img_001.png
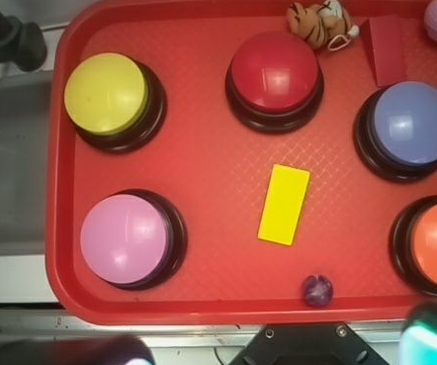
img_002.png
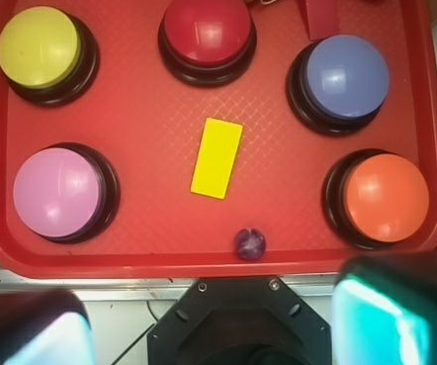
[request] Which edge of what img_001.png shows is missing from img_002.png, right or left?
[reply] left
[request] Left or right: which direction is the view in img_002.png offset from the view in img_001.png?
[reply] right
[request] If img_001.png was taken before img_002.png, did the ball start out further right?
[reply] yes
